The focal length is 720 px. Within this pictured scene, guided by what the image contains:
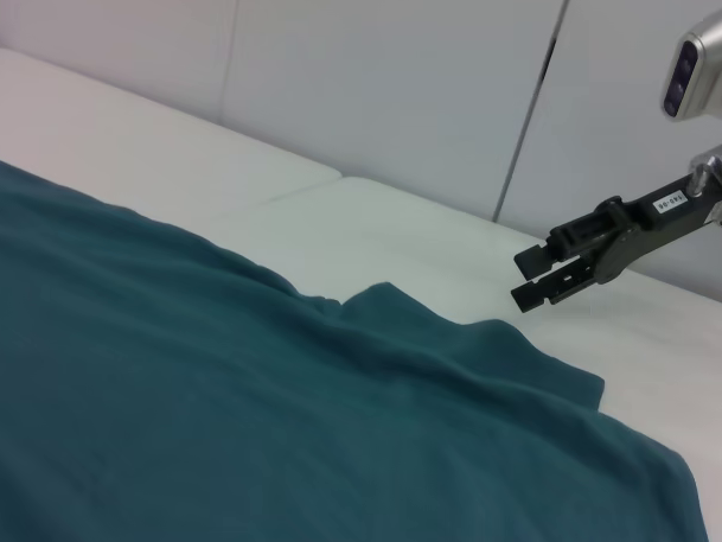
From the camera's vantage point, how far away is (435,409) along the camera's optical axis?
0.421 meters

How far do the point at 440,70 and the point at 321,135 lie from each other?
16.9 centimetres

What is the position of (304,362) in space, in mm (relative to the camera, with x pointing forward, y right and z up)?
(438, -35, -56)

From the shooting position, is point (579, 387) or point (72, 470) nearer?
point (72, 470)

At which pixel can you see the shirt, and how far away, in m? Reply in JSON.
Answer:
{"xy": [219, 433], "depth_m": 0.359}

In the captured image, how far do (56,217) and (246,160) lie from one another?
30.6 centimetres

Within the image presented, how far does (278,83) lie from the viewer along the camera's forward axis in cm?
89.4

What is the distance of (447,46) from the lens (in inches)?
31.36

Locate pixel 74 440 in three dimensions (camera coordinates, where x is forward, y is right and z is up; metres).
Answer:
(0.332, -0.131, -0.078)

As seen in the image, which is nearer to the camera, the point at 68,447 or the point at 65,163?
the point at 68,447

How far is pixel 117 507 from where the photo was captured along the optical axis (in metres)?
0.301

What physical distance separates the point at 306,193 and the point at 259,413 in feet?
1.328

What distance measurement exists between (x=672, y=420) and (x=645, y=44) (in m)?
0.406

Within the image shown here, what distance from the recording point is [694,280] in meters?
0.763

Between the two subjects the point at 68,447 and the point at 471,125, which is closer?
the point at 68,447

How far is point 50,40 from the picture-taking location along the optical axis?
1.020 metres

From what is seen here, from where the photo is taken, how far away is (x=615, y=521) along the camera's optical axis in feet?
1.206

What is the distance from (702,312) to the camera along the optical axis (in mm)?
699
